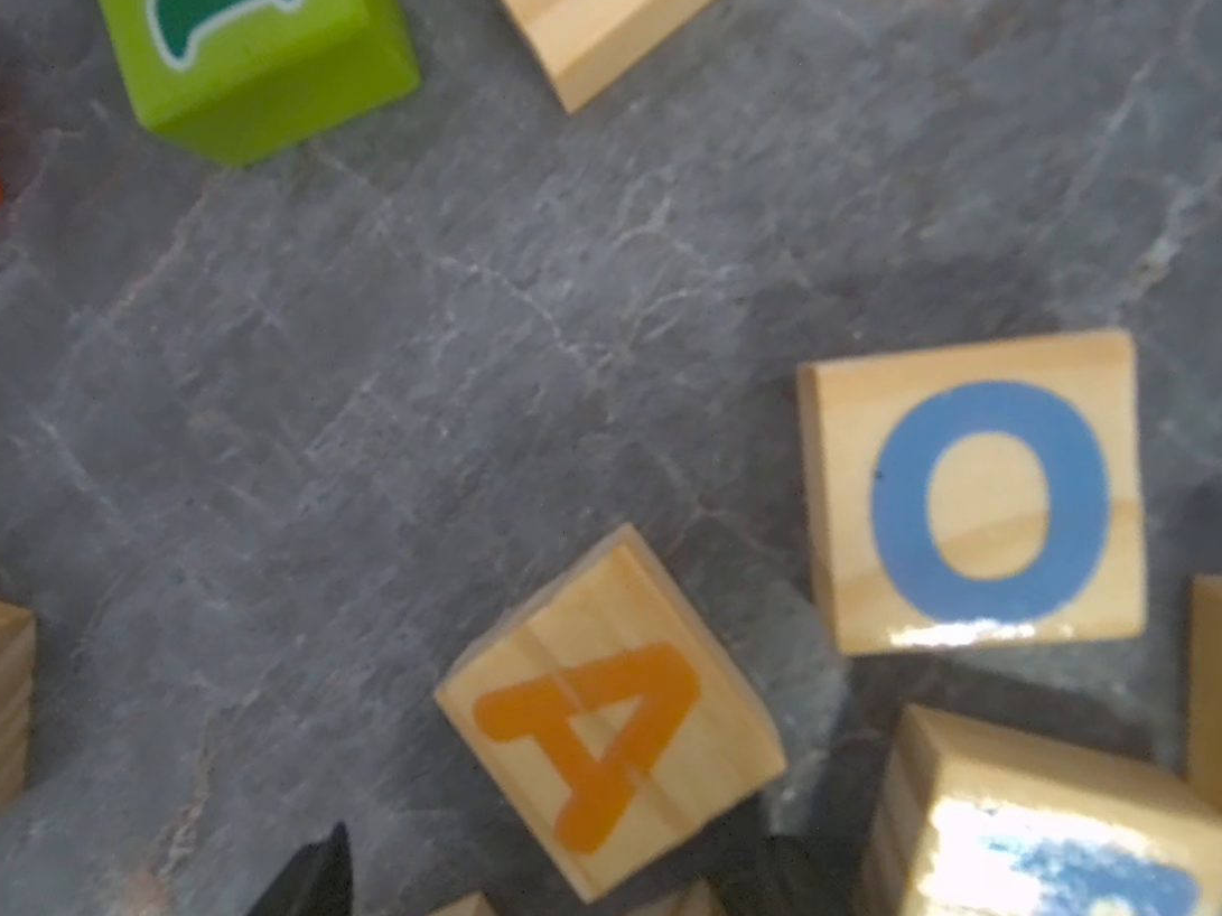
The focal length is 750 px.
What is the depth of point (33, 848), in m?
0.120
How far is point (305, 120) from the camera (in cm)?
9.3
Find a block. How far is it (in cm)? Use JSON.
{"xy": [975, 475], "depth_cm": 7.7}
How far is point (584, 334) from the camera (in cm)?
9.6
